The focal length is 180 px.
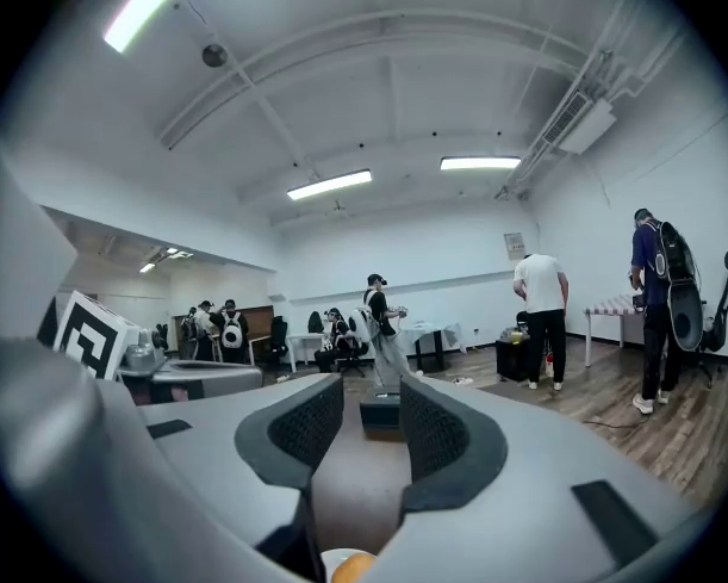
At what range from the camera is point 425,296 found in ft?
8.808

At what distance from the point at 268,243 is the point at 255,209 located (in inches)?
26.50

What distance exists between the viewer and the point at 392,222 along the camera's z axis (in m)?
2.936

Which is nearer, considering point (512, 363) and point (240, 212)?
point (512, 363)

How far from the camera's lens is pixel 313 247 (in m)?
3.297

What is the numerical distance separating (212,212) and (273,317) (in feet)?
7.218

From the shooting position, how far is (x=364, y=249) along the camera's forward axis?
302.8cm

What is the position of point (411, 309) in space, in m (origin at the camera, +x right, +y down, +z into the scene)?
(0.733, 0.276, 2.722)

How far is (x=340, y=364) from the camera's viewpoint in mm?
2903

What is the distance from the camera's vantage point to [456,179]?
237.1 centimetres

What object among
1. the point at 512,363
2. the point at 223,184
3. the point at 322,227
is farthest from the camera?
the point at 322,227

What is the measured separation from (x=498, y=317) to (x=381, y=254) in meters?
2.117

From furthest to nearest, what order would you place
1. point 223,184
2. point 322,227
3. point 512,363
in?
point 322,227
point 223,184
point 512,363

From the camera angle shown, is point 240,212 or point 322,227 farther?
point 322,227

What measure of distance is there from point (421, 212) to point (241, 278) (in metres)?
3.907

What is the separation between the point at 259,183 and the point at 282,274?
1.746 meters

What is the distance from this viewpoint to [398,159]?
209.6 centimetres

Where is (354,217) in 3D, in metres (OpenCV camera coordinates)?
(-0.176, -1.328, 3.120)

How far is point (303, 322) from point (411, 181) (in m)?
3.071

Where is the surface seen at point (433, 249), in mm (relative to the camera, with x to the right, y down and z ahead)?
(1095, -666, 2725)

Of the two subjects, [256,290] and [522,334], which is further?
[256,290]

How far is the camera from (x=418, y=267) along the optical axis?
2.755m

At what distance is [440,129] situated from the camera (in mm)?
1604
